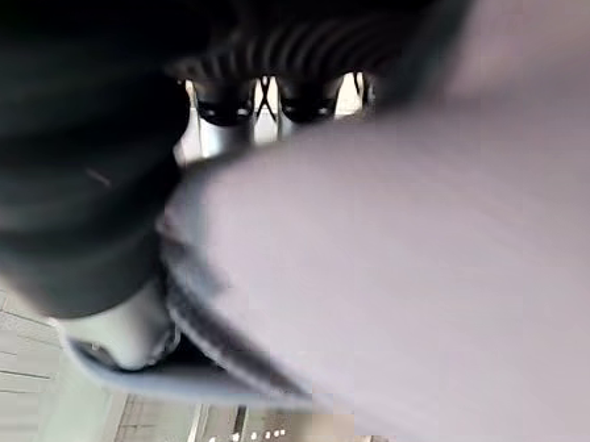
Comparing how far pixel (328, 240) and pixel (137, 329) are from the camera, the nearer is pixel (328, 240).
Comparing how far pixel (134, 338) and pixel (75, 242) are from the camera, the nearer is pixel (75, 242).
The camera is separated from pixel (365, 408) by 3 inches.
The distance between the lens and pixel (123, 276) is 3 inches.
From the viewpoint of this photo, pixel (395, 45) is 3 inches away.
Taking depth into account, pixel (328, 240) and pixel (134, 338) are 2 inches apart.
